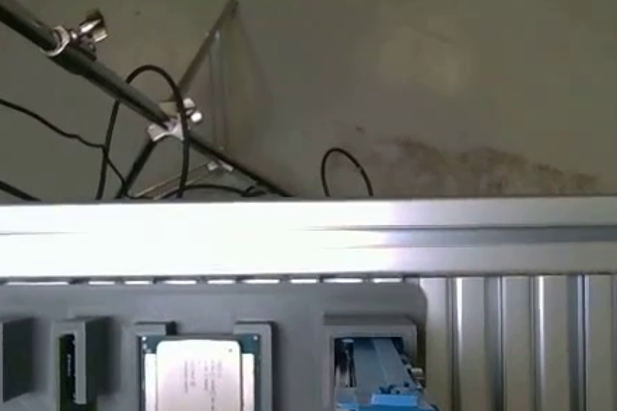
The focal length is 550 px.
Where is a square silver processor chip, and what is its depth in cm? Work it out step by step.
Pixel: (197, 371)
Edges: (155, 386), (242, 386)
Span in the image = 242 - 155 = 87 px
Real span ~ 3.8 cm
Depth = focal length * real span / span in the image = 550 * 3.8 / 87 = 24.0 cm
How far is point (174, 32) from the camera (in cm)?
110.3
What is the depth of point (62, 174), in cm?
110.5
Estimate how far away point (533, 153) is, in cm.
110.9
